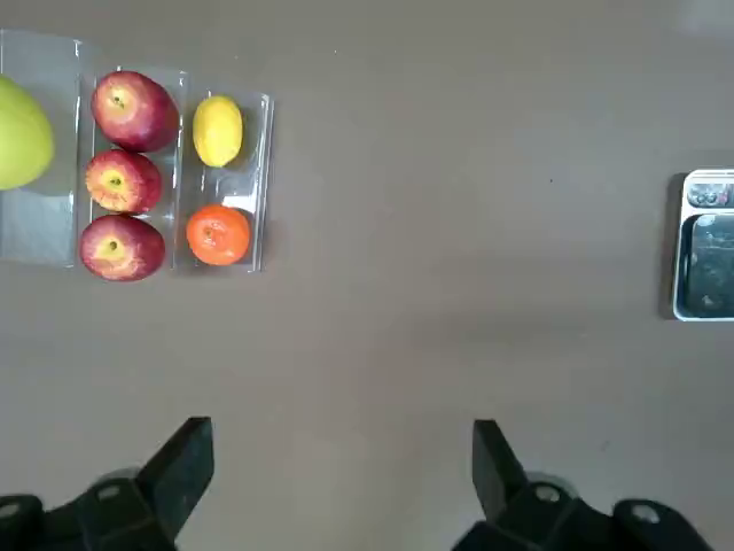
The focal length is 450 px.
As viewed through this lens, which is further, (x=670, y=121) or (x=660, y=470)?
(x=660, y=470)

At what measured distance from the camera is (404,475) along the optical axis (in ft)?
2.17

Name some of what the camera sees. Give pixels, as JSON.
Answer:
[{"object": "clear plastic tray", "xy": [34, 235]}]

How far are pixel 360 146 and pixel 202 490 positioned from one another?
53.0 centimetres

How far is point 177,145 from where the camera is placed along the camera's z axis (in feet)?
1.90

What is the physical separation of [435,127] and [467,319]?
26.8 centimetres

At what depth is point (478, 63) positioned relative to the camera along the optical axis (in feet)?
1.93

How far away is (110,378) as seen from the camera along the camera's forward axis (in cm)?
64.2

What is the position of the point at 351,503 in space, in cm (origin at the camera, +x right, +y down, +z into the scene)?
(-2.6, 33.4, 66.8)

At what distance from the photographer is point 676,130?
1.963 ft

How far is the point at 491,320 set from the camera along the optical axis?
63.2 cm

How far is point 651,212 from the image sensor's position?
613 millimetres

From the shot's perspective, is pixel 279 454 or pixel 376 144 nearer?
pixel 376 144

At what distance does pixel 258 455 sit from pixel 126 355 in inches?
9.46

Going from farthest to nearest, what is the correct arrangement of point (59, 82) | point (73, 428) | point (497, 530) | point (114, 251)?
point (73, 428), point (59, 82), point (114, 251), point (497, 530)

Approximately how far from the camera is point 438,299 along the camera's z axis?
0.63 m

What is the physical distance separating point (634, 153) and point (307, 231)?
460 mm

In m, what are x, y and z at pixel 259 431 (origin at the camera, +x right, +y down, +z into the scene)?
(-0.161, 0.219, 0.653)
